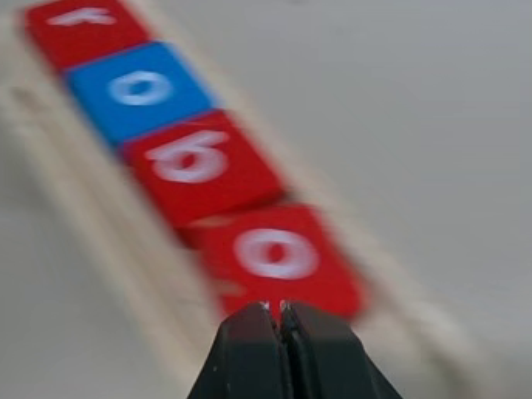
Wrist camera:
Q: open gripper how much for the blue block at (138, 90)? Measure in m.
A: About 0.028m across.
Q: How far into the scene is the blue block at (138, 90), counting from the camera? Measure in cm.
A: Approximately 15.2cm.
